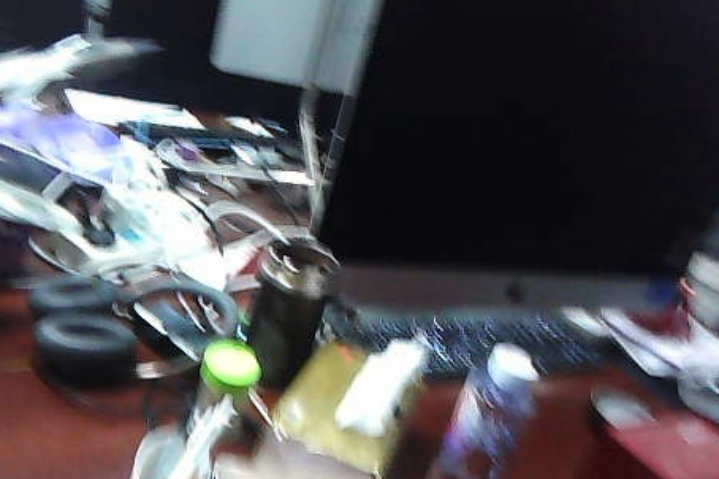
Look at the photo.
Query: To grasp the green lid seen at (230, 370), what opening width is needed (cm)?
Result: 5.5cm
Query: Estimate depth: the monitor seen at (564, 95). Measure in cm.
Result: 83.6cm
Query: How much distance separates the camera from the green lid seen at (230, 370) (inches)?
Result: 26.4in
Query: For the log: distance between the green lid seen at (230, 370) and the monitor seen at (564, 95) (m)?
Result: 0.504m
